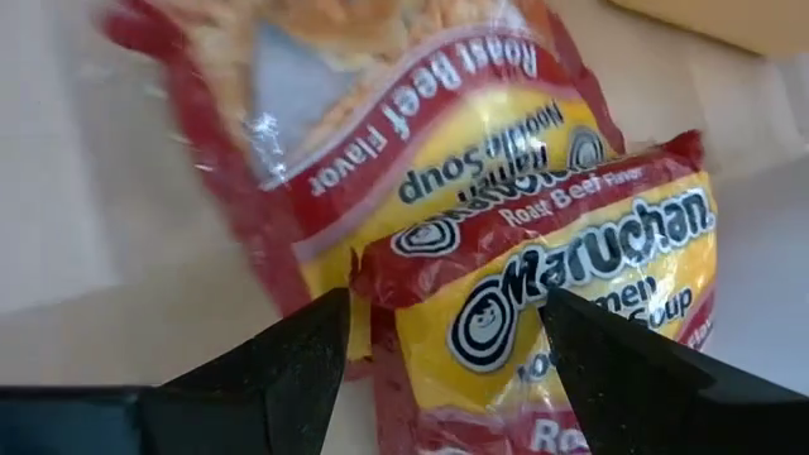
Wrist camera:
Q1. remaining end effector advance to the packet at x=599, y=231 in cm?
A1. 1.4

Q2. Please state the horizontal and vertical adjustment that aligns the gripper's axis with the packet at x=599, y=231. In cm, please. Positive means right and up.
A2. (4.5, 1.5)

